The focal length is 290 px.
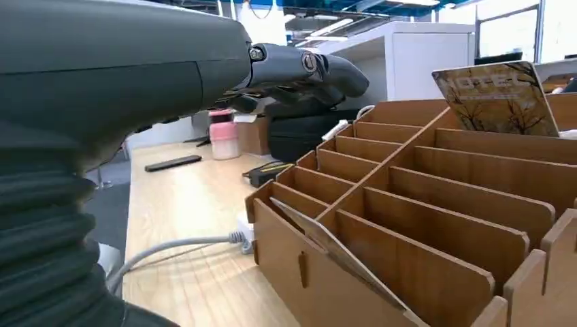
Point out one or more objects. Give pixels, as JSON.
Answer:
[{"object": "wooden card rack", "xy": [436, 205]}]

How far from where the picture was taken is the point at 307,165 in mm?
290

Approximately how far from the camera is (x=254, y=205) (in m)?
0.26
